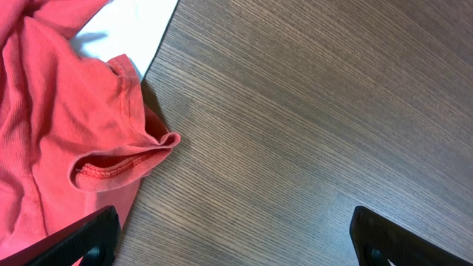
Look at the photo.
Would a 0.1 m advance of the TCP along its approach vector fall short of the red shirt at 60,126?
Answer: no
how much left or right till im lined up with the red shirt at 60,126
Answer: For the red shirt at 60,126: 0.126 m to the left.
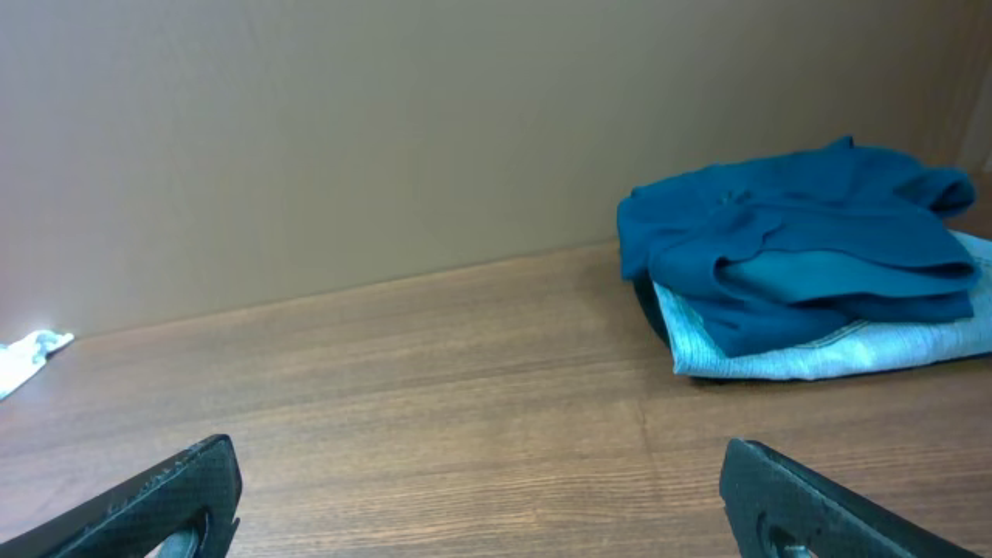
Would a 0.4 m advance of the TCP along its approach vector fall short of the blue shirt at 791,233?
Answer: no
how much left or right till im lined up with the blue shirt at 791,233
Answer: For the blue shirt at 791,233: 0.218 m to the right.
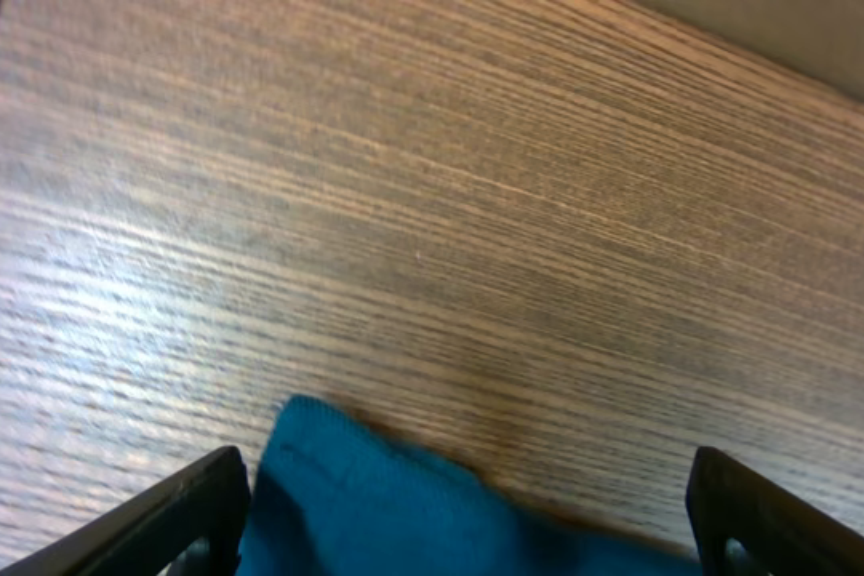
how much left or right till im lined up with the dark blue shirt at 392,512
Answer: For the dark blue shirt at 392,512: 0.017 m to the left.
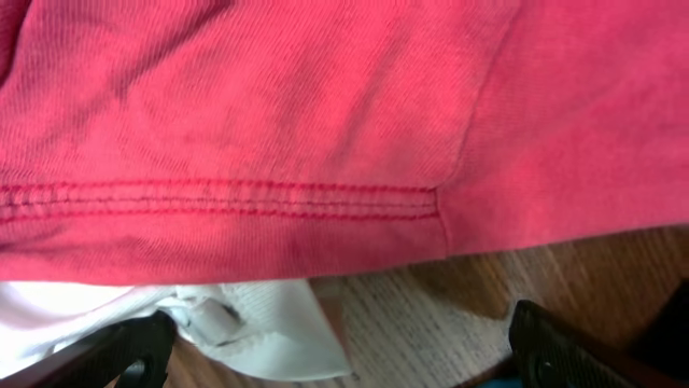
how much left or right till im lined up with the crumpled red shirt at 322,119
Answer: For the crumpled red shirt at 322,119: 0.004 m to the left.
